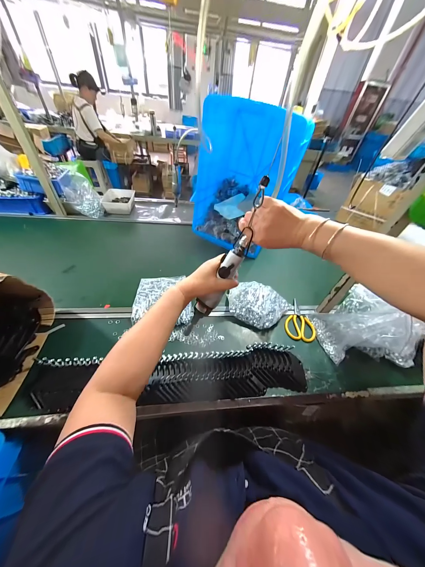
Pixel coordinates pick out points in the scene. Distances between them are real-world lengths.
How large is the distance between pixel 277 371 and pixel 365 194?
1273 millimetres

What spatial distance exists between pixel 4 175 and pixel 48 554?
4.768 ft

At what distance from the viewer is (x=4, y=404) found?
18.10 inches

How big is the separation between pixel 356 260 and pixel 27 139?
127.4cm

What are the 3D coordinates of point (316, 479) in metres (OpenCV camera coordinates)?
(0.112, 0.210, 0.205)

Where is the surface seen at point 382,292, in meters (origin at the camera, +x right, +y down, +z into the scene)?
(0.226, 0.012, 0.254)

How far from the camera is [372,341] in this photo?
0.572 m

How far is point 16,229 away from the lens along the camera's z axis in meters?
0.927

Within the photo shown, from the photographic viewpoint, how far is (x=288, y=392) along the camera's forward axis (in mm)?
549

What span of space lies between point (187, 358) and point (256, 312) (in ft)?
0.924

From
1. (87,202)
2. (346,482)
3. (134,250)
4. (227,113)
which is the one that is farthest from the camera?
(134,250)

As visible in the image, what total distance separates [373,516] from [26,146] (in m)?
1.387

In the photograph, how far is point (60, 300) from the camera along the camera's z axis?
111.3 cm

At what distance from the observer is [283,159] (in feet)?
0.968

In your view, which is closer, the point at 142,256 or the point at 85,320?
the point at 85,320

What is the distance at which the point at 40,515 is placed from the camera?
162 millimetres

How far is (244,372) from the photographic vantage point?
554 millimetres

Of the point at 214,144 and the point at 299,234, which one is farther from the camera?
the point at 214,144

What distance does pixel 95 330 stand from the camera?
606mm

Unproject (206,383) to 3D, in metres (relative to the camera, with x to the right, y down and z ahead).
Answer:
(-0.017, 0.274, 0.522)

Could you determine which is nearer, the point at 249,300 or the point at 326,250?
the point at 326,250

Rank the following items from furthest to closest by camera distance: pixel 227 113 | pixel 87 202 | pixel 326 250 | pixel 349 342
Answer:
pixel 87 202
pixel 227 113
pixel 349 342
pixel 326 250

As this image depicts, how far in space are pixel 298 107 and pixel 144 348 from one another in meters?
1.125
